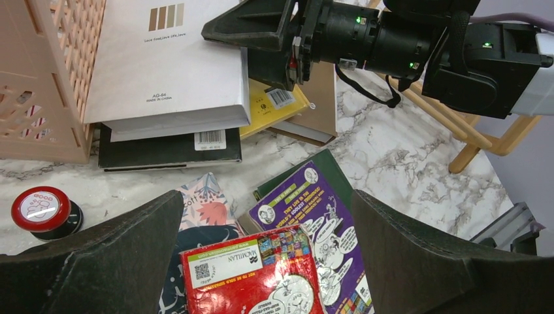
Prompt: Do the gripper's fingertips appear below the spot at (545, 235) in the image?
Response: no

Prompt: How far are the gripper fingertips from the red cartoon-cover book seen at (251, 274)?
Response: 0.152 m

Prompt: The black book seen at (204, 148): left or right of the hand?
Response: left

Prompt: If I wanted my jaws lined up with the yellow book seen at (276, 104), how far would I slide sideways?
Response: right 0.004 m

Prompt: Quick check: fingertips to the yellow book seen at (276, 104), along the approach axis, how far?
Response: 0.217 m

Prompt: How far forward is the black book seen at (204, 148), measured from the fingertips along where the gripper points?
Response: 0.135 m

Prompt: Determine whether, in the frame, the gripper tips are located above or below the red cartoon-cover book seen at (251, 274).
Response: above

